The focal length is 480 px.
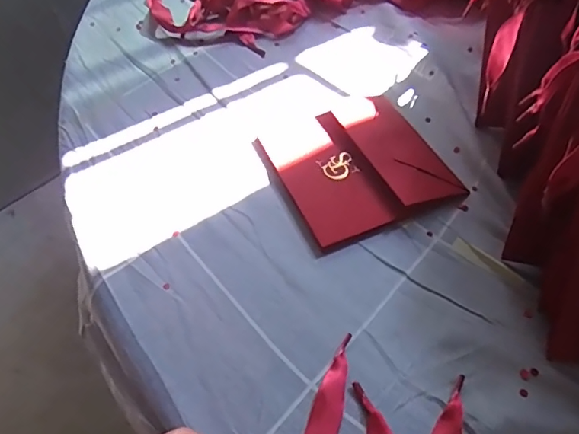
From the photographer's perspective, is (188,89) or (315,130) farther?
(188,89)

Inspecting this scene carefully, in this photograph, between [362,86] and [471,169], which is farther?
[362,86]

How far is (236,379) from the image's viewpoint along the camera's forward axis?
318mm

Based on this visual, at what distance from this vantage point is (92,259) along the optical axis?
0.372 m

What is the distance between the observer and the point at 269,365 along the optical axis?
1.063 feet

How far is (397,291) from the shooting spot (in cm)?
35.5

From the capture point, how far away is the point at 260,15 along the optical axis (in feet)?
1.832

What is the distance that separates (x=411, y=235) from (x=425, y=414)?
13.6 centimetres

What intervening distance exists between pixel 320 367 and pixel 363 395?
3.3 cm

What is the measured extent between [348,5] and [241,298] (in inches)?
16.40

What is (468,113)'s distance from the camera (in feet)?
1.538

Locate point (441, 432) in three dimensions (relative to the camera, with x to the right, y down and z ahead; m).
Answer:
(0.093, 0.132, 0.295)

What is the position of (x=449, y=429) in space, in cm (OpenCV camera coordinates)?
(9.8, 12.9, 29.5)

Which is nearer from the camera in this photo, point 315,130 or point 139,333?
point 139,333

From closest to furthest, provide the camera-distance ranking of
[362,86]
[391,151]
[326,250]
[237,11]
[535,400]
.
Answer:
[535,400], [326,250], [391,151], [362,86], [237,11]

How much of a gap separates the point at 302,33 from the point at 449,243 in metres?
0.312

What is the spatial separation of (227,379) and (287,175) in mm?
179

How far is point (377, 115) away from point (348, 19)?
0.604 feet

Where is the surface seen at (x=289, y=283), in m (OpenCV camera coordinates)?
(0.000, 0.050, 0.366)

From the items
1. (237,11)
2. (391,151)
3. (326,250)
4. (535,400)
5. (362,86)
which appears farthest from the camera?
(237,11)

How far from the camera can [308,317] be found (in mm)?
348

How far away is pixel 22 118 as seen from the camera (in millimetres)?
1503

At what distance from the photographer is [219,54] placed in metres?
0.536
